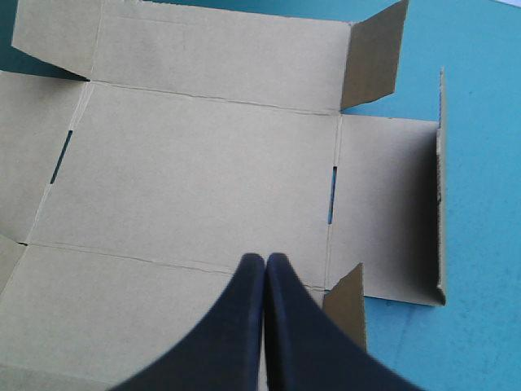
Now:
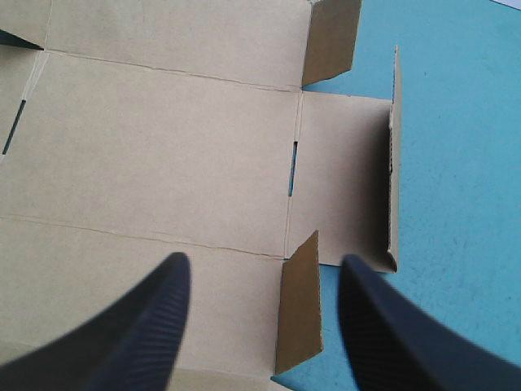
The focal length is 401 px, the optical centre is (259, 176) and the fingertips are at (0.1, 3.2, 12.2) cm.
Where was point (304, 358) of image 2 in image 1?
out of view
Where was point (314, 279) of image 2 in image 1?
[359, 315]
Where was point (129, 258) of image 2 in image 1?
[169, 288]
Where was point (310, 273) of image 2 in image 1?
[354, 308]
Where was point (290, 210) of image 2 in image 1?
[330, 238]
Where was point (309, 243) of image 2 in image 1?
[353, 276]
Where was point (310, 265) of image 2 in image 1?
[354, 300]
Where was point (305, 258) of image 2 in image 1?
[349, 292]
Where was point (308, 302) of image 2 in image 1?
[352, 339]
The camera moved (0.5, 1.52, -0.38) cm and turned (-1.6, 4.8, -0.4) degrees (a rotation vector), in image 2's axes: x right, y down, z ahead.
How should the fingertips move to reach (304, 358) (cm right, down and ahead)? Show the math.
In image 1: out of view, so can't triangulate
Estimated depth ≈ 28.1 cm
Right of the camera ≈ 3.1 cm
Down from the camera ≈ 12.6 cm
Offset = (right, down, depth) − fingertips = (3.1, 12.6, 28.1) − (0.1, 3.2, 12.2) = (3.0, 9.4, 15.9) cm
Between the fingers? no
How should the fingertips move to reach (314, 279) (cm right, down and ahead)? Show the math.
In image 1: (359, 315)
Lens distortion: small
Without the rotation = (359, 315) rotated by (1.6, -4.8, 0.4) degrees = (322, 301)
Parallax in y = 301 − 279 = 22 px
Pixels from centre = 301 − 176 = 125 px
Depth = (focal length × move down − pixels from centre × move ahead) ÷ parallax = (401 × 1.52 − 125 × (-0.38)) ÷ 22 = (609.52 − (-47.5)) ÷ 22 = 657.02 ÷ 22 = 29.9 cm
Right of the camera = (x − centre x) × depth ÷ focal length = (314 − 259) × 29.9 ÷ 401 = 4.1 cm
Down from the camera = (y − centre y) × depth ÷ focal length = (279 − 176) × 29.9 ÷ 401 = 7.7 cm
Offset = (right, down, depth) − fingertips = (4.1, 7.7, 29.9) − (0.1, 3.2, 12.2) = (4.0, 4.5, 17.7) cm
Between the fingers? no
